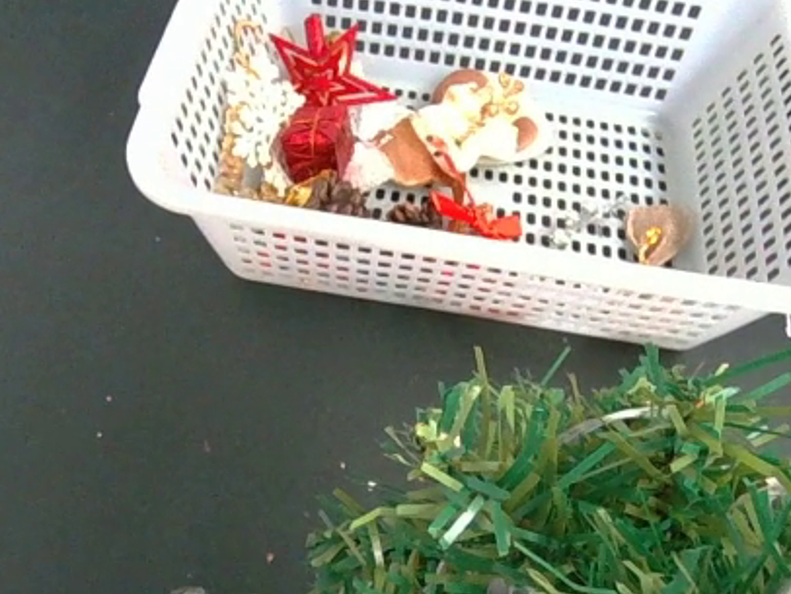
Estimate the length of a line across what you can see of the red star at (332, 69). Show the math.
Physical size ≈ 6.3 cm
Endpoints: (306, 20), (351, 104)
Size in pixels = sqrt((351 - 306)^2 + (104 - 20)^2) = 95 px
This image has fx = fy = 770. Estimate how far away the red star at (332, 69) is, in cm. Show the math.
Depth = focal length * physical size / size in pixels = 770 * 6.3 / 95 = 51.1 cm
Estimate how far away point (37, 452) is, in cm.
38.5
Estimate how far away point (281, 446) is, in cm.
39.5
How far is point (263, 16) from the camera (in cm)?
48.8
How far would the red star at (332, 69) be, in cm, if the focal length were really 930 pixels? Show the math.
Depth = focal length * physical size / size in pixels = 930 * 6.3 / 95 = 61.7 cm
